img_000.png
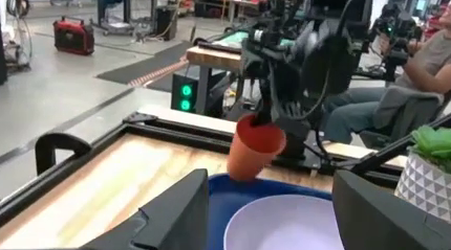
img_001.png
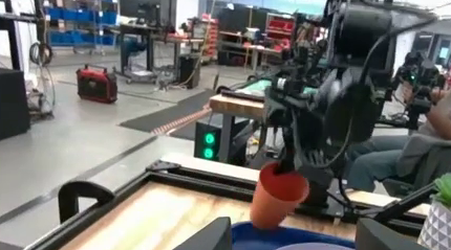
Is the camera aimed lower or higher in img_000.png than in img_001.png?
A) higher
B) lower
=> B
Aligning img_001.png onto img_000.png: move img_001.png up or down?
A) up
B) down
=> A
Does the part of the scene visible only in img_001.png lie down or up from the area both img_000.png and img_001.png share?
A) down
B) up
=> B
